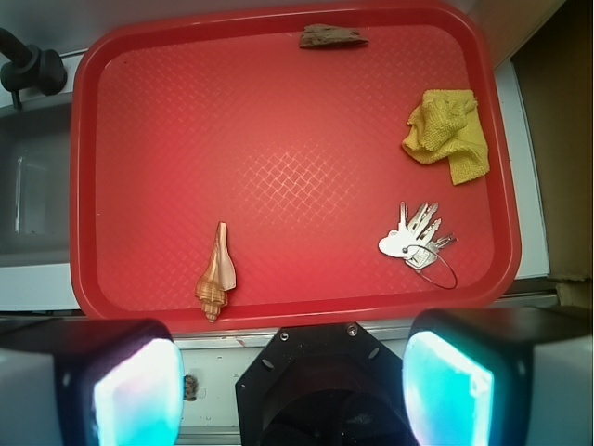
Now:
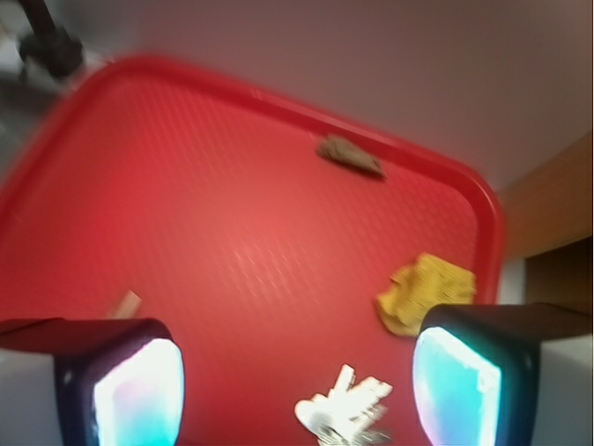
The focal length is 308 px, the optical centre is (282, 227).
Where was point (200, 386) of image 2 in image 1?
[299, 257]
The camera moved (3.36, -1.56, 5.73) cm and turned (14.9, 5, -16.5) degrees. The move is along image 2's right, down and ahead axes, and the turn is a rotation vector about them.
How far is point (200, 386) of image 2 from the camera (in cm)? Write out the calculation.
Same point in image 1: (299, 257)
Lens distortion: small
Corrected for the turn = (299, 257) rotated by (-14.9, -5, 16.5) degrees = (251, 341)
Shift in x = 251 - 200 = 51 px
Pixels from centre = 251 - 282 = -31 px
Depth = (focal length * move right - pixels from centre * move ahead) / shift = (308 * 3.36 - (-31) * 5.73) / 51 = (1034.88 - (-177.63)) / 51 = 1212.51 / 51 = 23.8 cm
